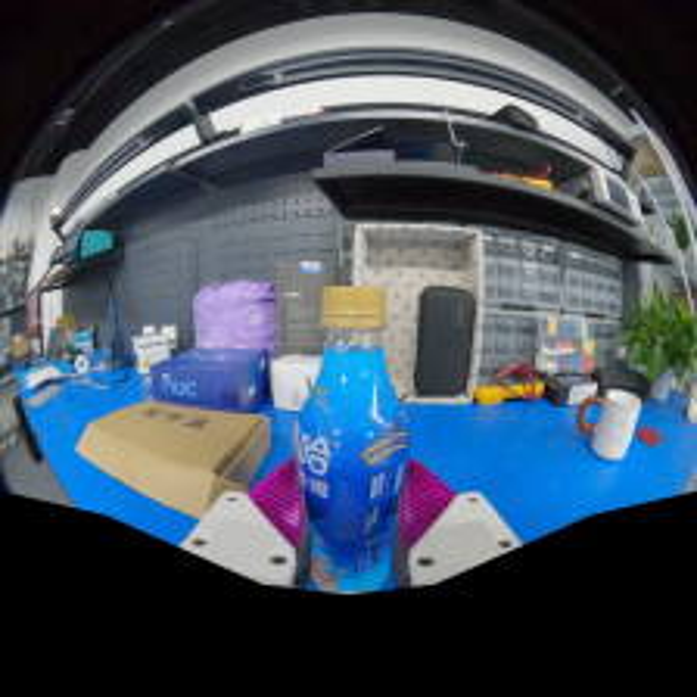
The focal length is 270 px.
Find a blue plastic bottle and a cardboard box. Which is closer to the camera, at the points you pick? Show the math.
Blue plastic bottle: pixel (353, 440), depth ≈ 9.8 cm
Cardboard box: pixel (182, 458), depth ≈ 22.1 cm
Comparison: 9.8 < 22.1
Answer: blue plastic bottle
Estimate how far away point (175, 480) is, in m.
0.21
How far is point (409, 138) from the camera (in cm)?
50.8
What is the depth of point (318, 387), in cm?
11.1
